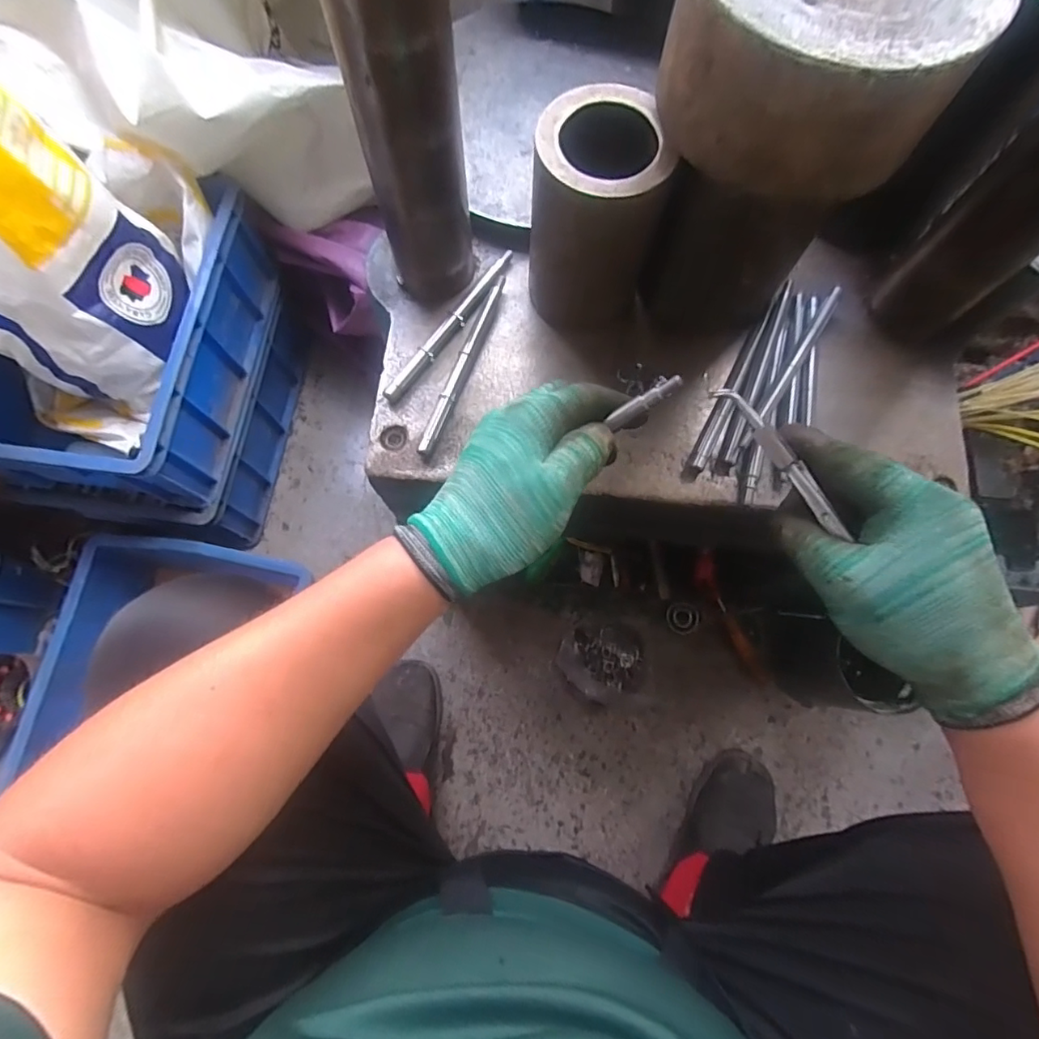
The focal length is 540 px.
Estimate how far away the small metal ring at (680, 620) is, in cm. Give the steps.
Opposite edges: (665, 618), (701, 618)
True size ≈ 5.3 cm
Size in the image = 701 - 665 = 36 px
Distance from the camera = focal length × true size / size in the image = 540 × 5.3 / 36 = 79.5 cm
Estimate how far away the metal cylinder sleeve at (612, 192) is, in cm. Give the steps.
Opposite edges: (606, 83), (598, 329)
True size ≈ 17.6 cm
Size in the image = √((606 - 598)² + (329 - 83)²) = 246 px
Distance from the camera = focal length × true size / size in the image = 540 × 17.6 / 246 = 38.6 cm
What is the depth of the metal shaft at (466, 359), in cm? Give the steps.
Opposite edges: (505, 277), (420, 458)
True size ≈ 15.7 cm
Size in the image = √((505 - 420)² + (458 - 277)²) = 200 px
Distance from the camera = focal length × true size / size in the image = 540 × 15.7 / 200 = 42.4 cm
